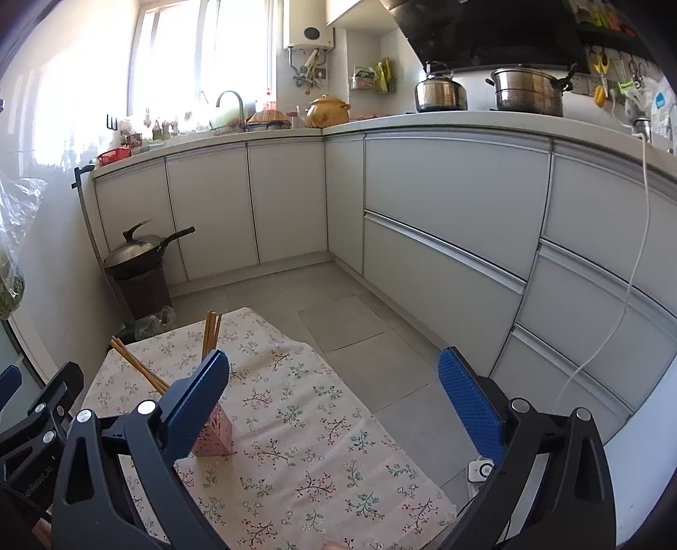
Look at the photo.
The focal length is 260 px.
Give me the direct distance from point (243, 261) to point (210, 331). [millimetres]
Roughly 1086 millimeters in a straight line.
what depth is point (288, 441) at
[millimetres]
Approximately 360 millimeters.
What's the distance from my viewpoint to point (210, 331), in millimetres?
Roughly 331 millimeters.
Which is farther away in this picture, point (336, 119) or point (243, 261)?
The farther one is point (243, 261).
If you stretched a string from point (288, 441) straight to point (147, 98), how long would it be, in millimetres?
Straight line: 2087 millimeters.
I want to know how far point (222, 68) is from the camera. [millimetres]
Around 1247 millimeters.
